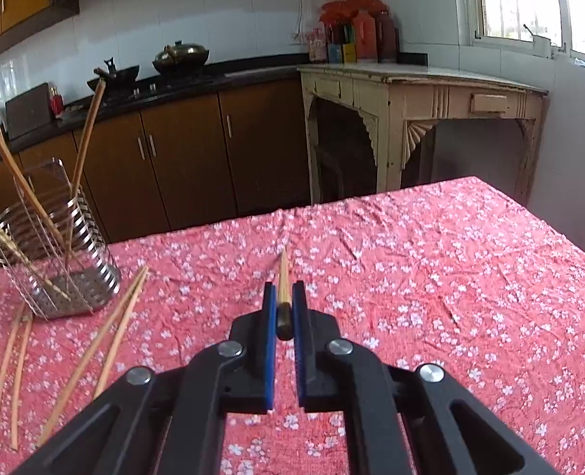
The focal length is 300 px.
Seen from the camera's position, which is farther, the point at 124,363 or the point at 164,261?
the point at 164,261

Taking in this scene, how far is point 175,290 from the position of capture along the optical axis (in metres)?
0.30

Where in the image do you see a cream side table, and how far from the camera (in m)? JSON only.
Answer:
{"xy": [420, 98], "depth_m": 0.604}

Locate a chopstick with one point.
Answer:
(283,276)

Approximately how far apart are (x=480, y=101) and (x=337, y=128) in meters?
0.77

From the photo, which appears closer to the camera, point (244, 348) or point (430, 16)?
point (244, 348)

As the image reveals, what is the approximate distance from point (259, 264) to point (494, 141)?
4.286 ft

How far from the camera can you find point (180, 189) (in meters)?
1.35

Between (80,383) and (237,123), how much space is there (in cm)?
125.1

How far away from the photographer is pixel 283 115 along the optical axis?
4.254 feet

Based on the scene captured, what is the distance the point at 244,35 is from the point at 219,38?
154 mm

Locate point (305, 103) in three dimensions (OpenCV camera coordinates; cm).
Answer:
(6.0, -59.3, 121.3)

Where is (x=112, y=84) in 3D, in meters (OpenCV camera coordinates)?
(-0.893, -0.749, 1.117)

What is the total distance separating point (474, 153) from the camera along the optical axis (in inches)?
48.29

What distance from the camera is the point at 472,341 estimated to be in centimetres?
21.9

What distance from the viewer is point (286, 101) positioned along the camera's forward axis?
126.1 centimetres

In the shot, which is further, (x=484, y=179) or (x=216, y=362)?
(x=484, y=179)

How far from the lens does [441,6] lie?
1.01 metres

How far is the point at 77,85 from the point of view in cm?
128.8
